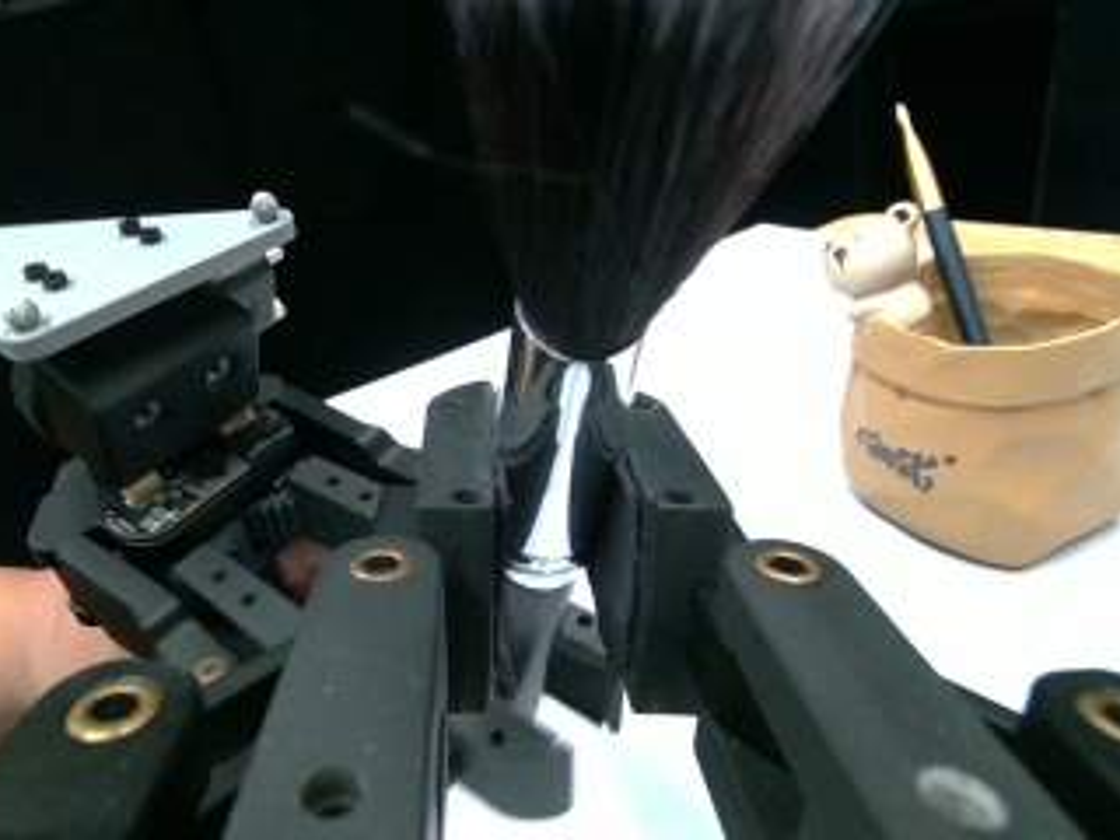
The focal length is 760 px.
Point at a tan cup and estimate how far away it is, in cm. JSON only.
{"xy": [988, 428], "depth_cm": 21.4}
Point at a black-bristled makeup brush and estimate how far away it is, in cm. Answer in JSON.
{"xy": [649, 99], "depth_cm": 5.6}
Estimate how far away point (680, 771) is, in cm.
20.3
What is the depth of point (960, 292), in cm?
24.9
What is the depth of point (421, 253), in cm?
114.8
